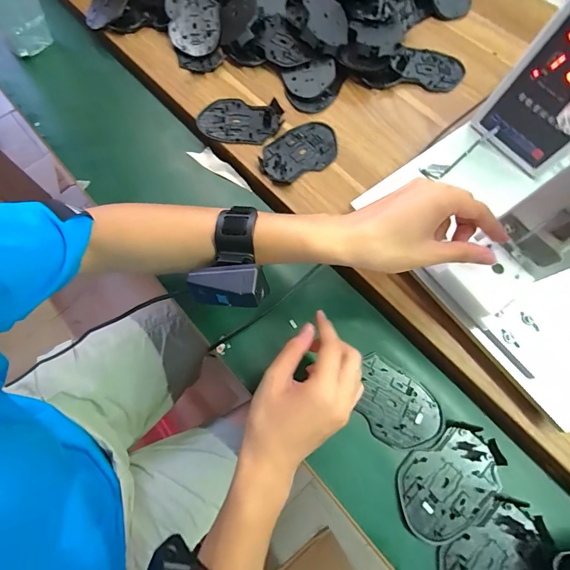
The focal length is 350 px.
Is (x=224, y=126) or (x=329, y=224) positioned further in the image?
(x=224, y=126)

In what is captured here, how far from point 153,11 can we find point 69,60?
157 millimetres

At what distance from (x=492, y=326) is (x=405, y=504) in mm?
197

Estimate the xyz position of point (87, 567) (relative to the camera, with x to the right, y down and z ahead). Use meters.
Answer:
(-0.207, 0.291, 0.382)

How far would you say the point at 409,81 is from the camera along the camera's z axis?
0.511 metres

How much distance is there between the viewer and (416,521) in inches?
15.09

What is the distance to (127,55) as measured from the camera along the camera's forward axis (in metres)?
0.480

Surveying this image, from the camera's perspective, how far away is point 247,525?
1.017 ft

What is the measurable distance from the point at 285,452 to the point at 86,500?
0.942 feet

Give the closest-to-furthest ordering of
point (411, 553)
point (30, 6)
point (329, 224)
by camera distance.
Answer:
1. point (329, 224)
2. point (411, 553)
3. point (30, 6)

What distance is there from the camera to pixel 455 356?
412mm

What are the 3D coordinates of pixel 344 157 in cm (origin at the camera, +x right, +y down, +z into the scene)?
(7.9, -17.4, 46.9)

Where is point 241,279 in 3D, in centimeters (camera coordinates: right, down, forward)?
(-3.8, -0.6, 29.2)

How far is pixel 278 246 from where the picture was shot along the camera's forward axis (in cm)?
30.5

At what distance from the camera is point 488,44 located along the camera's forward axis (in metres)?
0.560

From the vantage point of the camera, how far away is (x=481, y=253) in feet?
1.040

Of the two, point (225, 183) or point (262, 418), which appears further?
point (225, 183)

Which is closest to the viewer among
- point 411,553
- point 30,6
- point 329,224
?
point 329,224

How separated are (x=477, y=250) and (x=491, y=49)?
454mm

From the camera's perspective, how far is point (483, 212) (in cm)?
30.5

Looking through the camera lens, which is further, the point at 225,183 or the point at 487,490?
the point at 225,183

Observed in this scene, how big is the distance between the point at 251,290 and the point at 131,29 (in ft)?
1.618

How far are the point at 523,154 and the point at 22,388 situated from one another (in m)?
0.750
